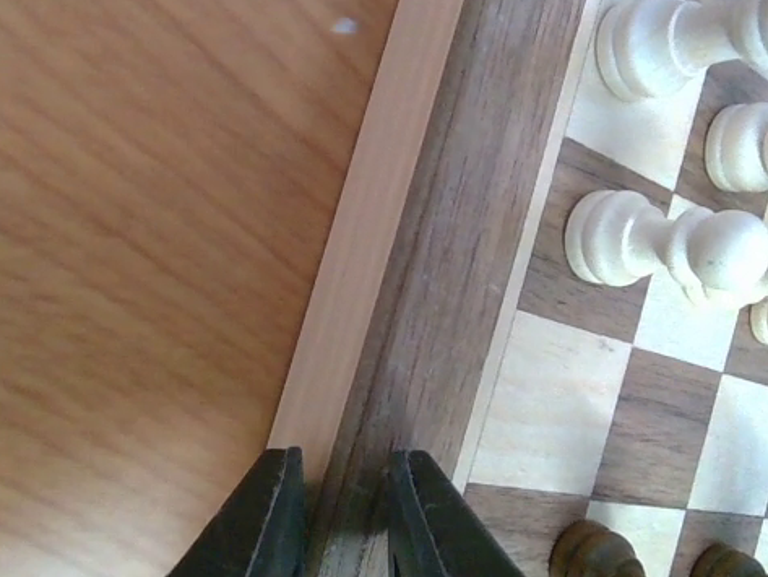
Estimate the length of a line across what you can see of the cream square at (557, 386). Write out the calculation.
Physical size: about 3.3 cm
Endpoints: (529, 488), (574, 329)
Apparent size = sqrt((574 - 529)^2 + (488 - 329)^2) = 165 px
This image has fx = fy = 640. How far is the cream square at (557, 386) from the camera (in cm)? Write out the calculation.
Depth = focal length * physical size / apparent size = 640 * 3.3 / 165 = 12.8 cm
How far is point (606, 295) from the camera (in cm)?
12.6
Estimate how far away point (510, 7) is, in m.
0.103
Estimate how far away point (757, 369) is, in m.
0.155
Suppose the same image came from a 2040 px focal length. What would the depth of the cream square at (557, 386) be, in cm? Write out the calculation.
Depth = focal length * physical size / apparent size = 2040 * 3.3 / 165 = 40.8 cm
